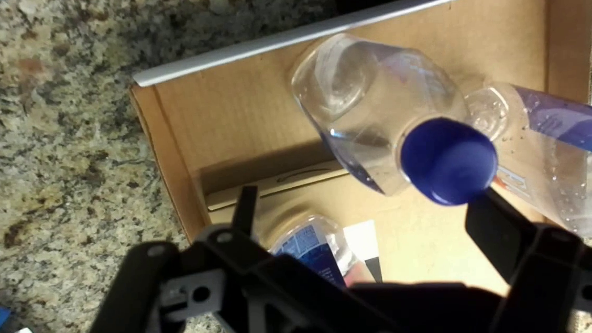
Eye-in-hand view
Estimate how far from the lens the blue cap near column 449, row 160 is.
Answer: 134 mm.
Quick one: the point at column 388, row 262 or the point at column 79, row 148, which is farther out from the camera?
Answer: The point at column 388, row 262.
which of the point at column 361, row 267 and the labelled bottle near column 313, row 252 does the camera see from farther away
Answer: The point at column 361, row 267.
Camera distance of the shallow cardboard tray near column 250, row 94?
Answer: 294 mm.
